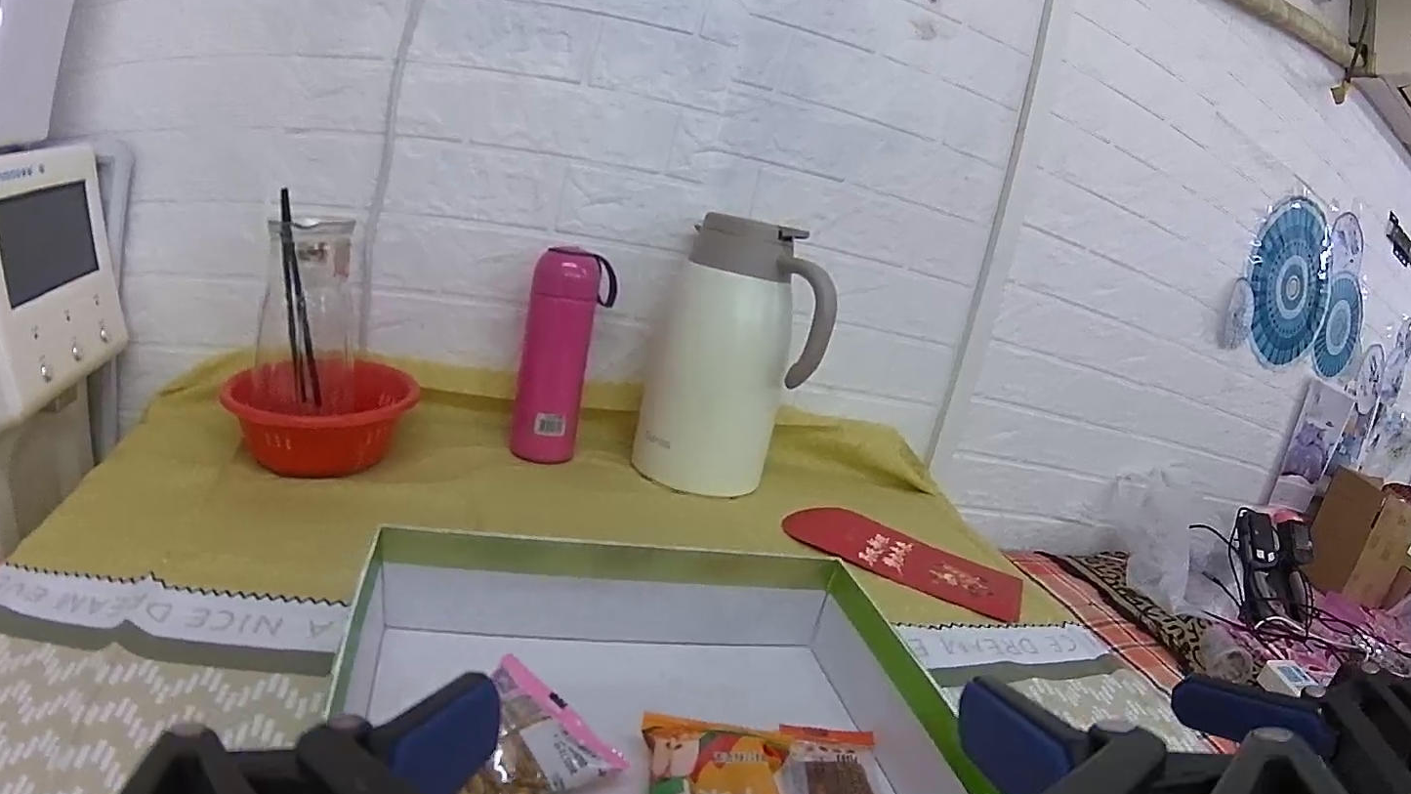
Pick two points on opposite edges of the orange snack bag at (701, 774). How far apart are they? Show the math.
True size ≈ 6.0 cm
Edge pixels: (650, 776), (778, 772)
Size in pixels = √((778 − 650)² + (776 − 772)²) = 128 px
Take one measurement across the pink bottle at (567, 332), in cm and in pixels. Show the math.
True size ≈ 20.3 cm
Edge pixels: (545, 463), (581, 250)
Size in pixels = √((581 − 545)² + (463 − 250)²) = 216 px
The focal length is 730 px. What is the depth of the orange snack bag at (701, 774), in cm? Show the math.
Depth = focal length × true size / size in pixels = 730 × 6.0 / 128 = 34.2 cm
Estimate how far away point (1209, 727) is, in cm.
18.6
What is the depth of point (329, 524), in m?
0.477
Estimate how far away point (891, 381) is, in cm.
84.5
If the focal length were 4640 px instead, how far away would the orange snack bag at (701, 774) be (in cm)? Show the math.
Depth = focal length × true size / size in pixels = 4640 × 6.0 / 128 = 217.5 cm
